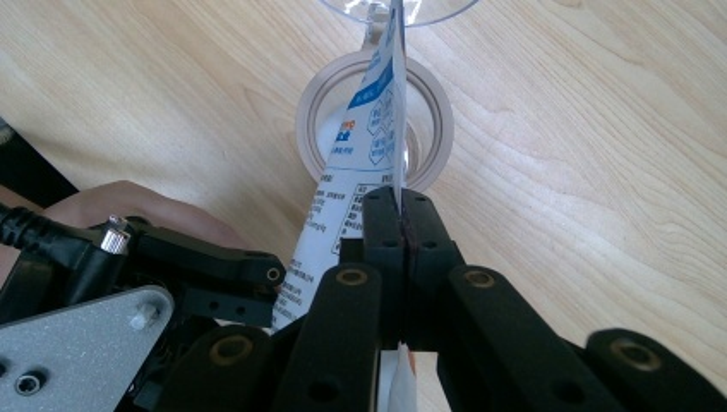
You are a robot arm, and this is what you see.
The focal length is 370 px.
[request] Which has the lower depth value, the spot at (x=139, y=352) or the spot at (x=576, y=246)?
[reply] The spot at (x=139, y=352).
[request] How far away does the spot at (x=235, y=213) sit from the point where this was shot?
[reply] 28 centimeters.
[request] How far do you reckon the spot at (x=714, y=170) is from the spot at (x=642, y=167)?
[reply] 6 centimeters.
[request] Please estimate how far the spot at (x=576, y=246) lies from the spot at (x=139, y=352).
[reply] 29 centimeters.
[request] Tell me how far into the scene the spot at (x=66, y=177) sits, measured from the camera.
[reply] 28 centimeters.
